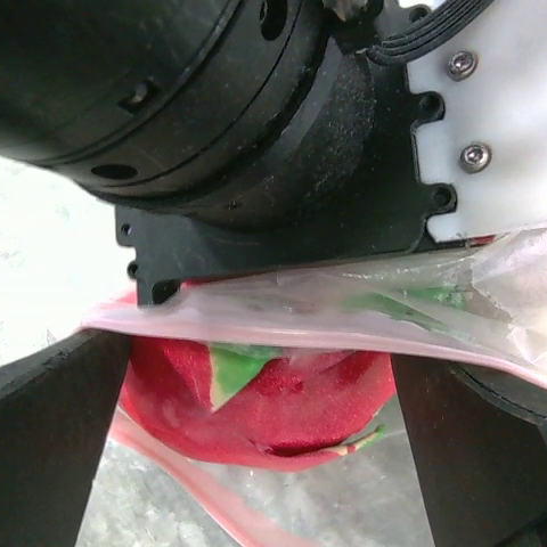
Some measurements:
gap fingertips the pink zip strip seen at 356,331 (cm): 4.5
